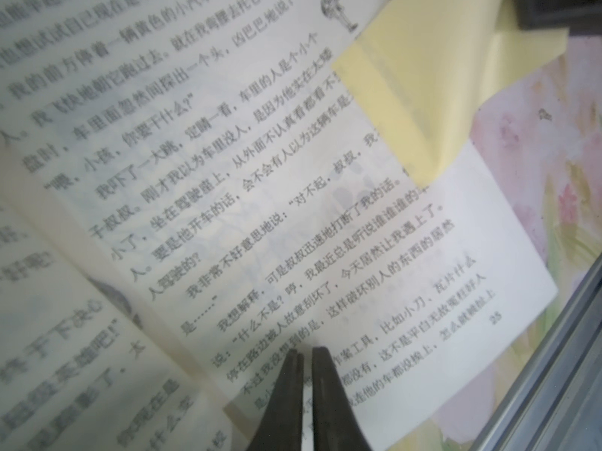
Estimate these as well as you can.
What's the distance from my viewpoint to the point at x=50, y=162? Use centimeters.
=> Maybe 7.3 centimeters.
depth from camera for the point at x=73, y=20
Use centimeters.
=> It's about 7.3 centimeters away.
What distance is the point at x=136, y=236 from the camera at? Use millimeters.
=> I'd say 80 millimeters.
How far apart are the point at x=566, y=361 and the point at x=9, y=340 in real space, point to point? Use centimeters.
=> Estimated: 31.6 centimeters.
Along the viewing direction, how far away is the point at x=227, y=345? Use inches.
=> About 3.6 inches.
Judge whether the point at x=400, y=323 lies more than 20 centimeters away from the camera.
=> No.
